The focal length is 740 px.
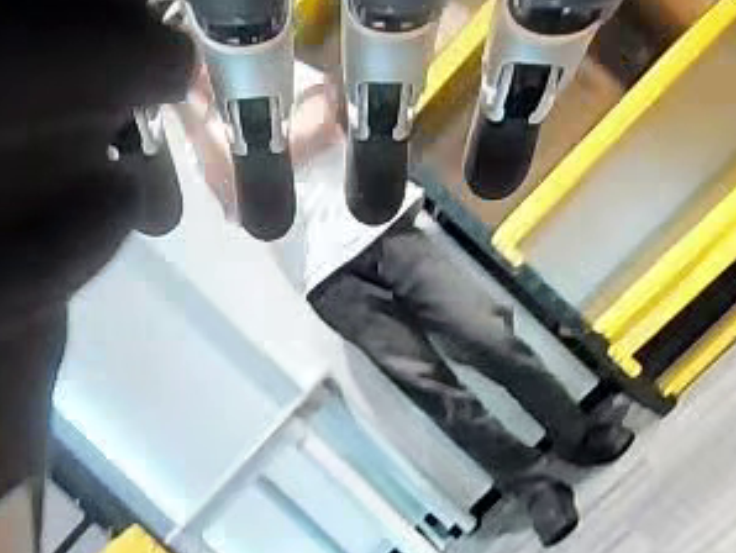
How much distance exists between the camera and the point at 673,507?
4.528 feet

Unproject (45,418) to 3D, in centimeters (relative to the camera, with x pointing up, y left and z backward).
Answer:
(-1.6, 3.5, -7.9)

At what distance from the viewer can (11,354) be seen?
66 mm

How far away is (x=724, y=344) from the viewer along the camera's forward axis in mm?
1746

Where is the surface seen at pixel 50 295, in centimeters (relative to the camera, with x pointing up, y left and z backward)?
(-0.2, 2.9, -6.5)

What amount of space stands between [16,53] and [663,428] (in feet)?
5.87

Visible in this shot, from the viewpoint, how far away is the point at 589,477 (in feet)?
5.87

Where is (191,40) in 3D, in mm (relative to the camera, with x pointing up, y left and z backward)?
(22, 17, -71)

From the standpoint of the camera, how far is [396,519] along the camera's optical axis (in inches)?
62.18

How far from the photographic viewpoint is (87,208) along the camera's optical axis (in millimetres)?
65

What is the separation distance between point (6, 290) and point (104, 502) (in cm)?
93.9

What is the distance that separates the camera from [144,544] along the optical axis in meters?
0.87

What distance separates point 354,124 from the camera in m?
0.17

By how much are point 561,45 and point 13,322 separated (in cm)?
9.9

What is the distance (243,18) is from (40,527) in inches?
3.14

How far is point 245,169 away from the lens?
0.549 ft

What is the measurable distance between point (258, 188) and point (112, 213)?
0.353 feet

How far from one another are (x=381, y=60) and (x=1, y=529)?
103 millimetres
